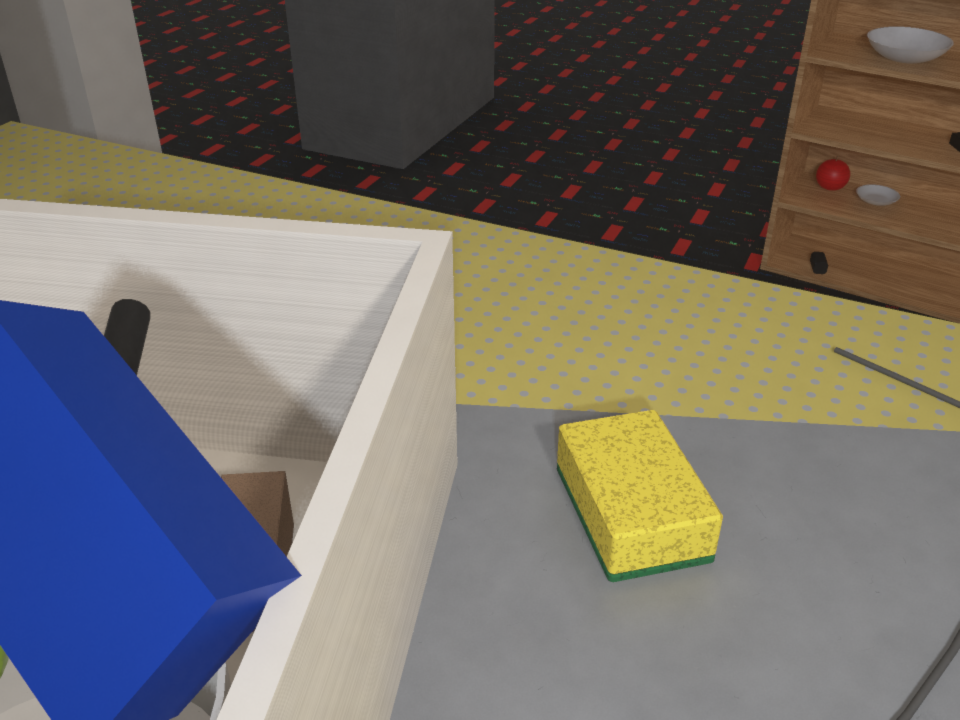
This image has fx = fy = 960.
(1) Checking: how far is the spot at pixel (x=217, y=649) from my camera right now? Measure in mm. Number only.
Solution: 318
(2) In this picture, how far from the camera is the sponge seen at (x=637, y=496)? Measure in mm. Number only.
Solution: 547
(3) How far is the spot at pixel (x=215, y=455) from where the picture was taken? Measure in mm. Number only.
Solution: 629
(4) Am I right that the spot at pixel (x=247, y=320) is closer to the camera than the spot at pixel (x=105, y=691), or not? (Y/N)
Solution: N.
